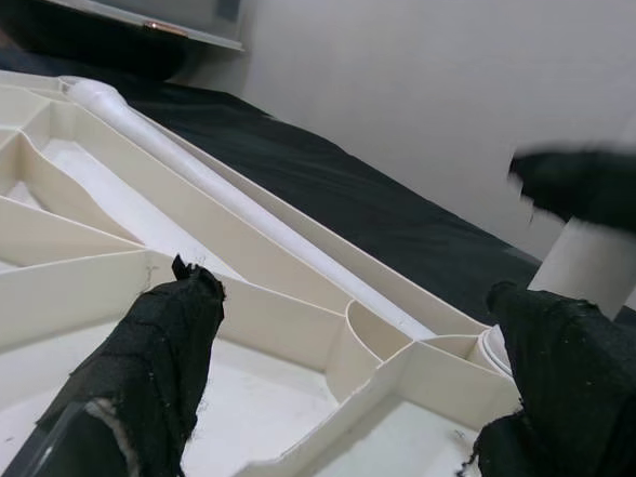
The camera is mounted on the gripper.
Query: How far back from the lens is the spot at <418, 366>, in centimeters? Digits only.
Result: 22.3
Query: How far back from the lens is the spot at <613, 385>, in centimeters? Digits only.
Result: 6.5
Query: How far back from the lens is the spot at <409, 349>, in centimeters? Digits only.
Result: 21.8
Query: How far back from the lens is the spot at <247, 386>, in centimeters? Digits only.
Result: 20.4
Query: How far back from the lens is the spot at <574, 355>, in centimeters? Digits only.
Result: 7.4
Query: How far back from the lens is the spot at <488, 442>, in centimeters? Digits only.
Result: 9.2
